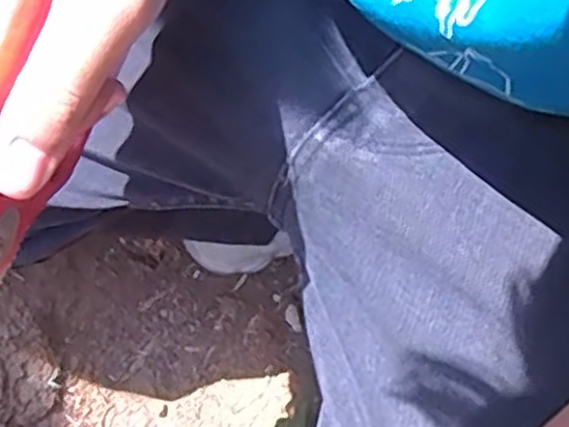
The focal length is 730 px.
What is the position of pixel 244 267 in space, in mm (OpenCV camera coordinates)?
(-38, 50, 676)

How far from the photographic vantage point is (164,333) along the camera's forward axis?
0.629m

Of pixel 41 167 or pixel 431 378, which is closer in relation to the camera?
pixel 41 167

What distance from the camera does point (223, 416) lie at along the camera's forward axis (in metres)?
0.599

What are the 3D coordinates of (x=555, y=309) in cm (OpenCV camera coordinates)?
(10.1, 3.6, 29.7)

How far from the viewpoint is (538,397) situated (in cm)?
28.8

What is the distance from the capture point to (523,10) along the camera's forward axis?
8.48 inches

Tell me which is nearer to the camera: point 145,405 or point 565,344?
point 565,344

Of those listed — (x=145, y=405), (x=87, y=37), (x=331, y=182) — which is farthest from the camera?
(x=145, y=405)

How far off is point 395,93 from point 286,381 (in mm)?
344

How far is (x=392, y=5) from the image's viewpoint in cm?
27.1

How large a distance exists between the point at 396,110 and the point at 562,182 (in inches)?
2.87

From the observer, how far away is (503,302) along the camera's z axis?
0.299 m

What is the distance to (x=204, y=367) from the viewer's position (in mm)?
622

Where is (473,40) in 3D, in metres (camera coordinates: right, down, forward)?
(0.057, -0.053, 0.238)

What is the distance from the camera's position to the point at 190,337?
633 millimetres

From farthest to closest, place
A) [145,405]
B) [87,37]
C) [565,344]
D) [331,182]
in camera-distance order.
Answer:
[145,405], [331,182], [565,344], [87,37]

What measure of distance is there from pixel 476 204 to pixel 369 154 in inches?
1.85

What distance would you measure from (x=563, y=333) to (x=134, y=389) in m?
0.391

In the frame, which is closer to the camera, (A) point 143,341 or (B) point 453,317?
(B) point 453,317

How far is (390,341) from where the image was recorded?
0.314 m

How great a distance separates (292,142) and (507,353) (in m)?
0.121

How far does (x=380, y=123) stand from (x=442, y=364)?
0.104 m
